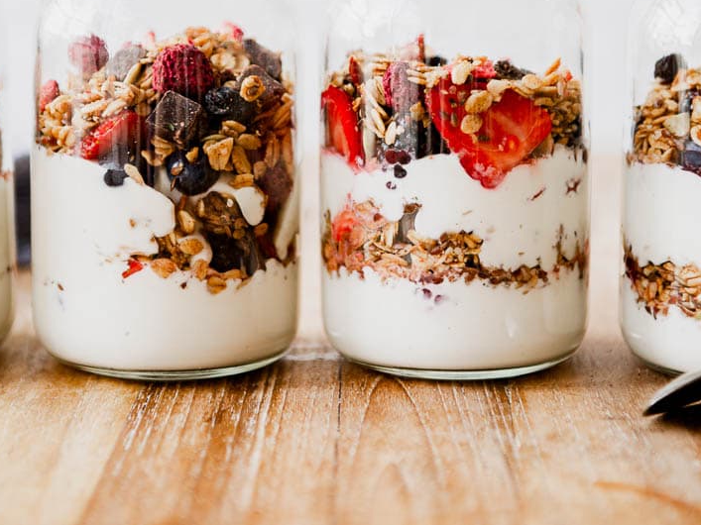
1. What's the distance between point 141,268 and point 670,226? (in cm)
~18 cm
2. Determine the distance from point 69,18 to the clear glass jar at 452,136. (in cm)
~14 cm
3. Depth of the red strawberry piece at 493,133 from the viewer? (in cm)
~67 cm
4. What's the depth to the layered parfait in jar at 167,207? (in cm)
~68 cm
